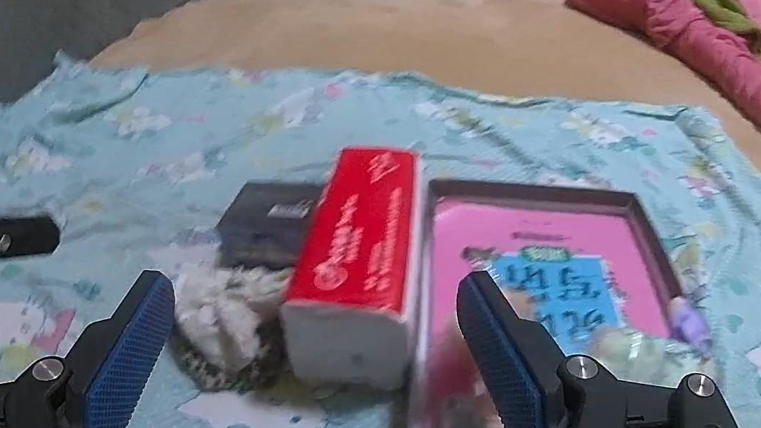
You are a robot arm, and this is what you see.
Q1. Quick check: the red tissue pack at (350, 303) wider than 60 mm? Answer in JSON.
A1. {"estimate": true}

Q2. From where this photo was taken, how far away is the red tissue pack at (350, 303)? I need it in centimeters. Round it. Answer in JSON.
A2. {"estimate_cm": 24}

